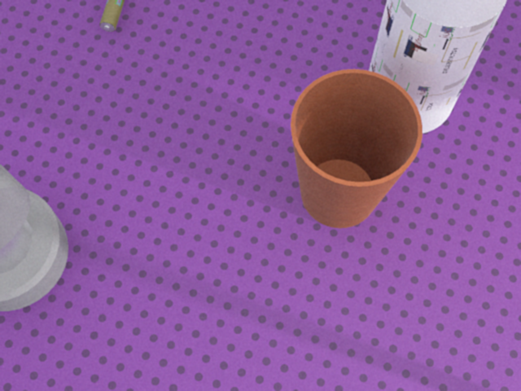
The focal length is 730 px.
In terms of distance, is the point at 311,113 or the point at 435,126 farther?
the point at 435,126

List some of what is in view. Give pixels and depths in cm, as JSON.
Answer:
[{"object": "cup", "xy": [352, 143], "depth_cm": 57.2}]

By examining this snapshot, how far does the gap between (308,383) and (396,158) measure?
0.573 feet

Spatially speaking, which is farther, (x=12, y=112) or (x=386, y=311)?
(x=12, y=112)

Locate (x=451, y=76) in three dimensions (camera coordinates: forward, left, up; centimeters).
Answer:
(52.8, -13.8, 8.6)

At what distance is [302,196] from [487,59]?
21.5cm

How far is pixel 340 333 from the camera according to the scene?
0.545 m

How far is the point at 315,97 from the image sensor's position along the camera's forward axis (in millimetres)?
506

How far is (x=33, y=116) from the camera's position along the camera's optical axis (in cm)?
61.3

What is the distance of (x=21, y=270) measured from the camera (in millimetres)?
526

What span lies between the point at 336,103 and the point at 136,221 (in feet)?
0.602

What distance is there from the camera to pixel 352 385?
0.530 metres

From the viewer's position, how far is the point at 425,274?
56.2cm

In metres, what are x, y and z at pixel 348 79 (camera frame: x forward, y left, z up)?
(0.503, -0.061, 0.080)

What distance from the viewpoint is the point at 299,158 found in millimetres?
484

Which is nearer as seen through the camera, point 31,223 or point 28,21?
point 31,223

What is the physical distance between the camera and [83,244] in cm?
57.1

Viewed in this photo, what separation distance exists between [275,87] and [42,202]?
21.5 cm
